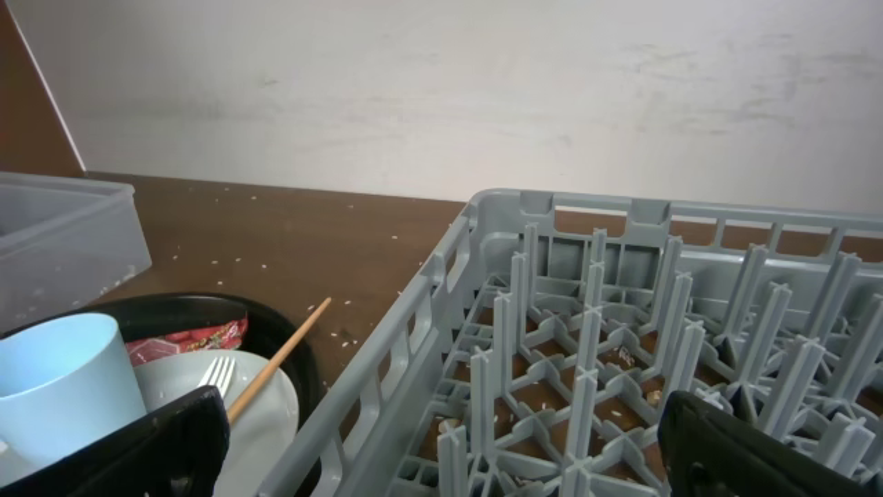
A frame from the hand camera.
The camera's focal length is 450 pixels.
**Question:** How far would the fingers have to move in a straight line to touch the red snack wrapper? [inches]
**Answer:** The gap from the gripper tips to the red snack wrapper is around 14.4 in.

